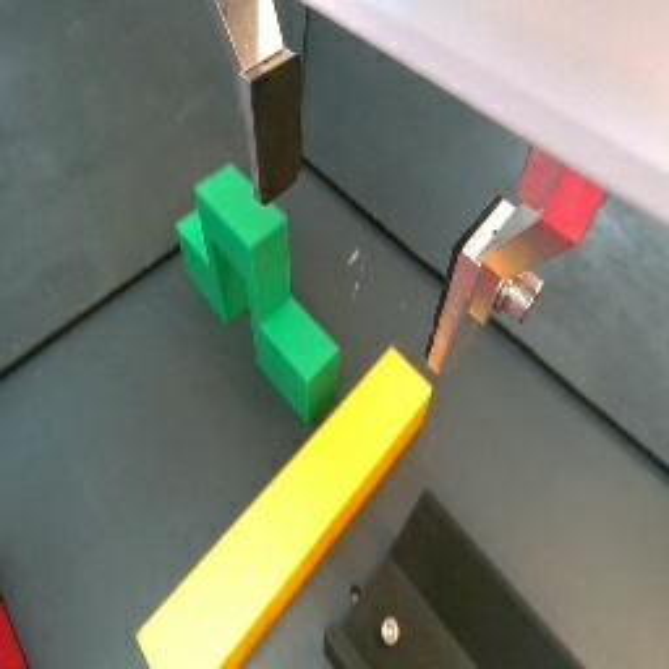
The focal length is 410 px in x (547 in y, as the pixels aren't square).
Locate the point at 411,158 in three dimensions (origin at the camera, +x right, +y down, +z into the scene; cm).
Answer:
(7.8, -12.3, 37.4)

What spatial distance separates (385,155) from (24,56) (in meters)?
0.298

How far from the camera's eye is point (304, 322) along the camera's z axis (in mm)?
290

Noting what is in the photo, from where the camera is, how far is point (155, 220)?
36.8 centimetres

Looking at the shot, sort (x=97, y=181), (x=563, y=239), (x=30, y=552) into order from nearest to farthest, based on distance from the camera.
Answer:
(x=563, y=239) → (x=30, y=552) → (x=97, y=181)

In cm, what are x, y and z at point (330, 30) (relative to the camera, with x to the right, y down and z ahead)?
(0.4, -22.9, 40.4)

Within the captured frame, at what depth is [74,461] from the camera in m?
0.285

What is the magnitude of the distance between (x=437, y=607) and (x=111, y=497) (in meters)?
0.217

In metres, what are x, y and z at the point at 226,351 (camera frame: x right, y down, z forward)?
(-0.082, 0.009, 0.333)

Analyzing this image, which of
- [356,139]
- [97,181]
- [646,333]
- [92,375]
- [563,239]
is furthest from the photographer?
[356,139]

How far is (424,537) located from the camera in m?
0.242

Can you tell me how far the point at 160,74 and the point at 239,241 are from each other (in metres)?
0.195

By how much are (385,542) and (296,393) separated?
0.313 feet

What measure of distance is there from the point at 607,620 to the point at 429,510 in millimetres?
122

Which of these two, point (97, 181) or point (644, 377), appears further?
point (97, 181)

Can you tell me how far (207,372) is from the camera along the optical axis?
0.323 meters

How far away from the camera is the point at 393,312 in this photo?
0.357 meters

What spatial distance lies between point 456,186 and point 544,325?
114mm

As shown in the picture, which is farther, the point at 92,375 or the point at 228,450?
the point at 92,375

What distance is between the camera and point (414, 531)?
0.245 meters

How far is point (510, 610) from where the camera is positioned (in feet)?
0.711

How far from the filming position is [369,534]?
0.877 ft

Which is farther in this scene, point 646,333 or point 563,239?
point 646,333
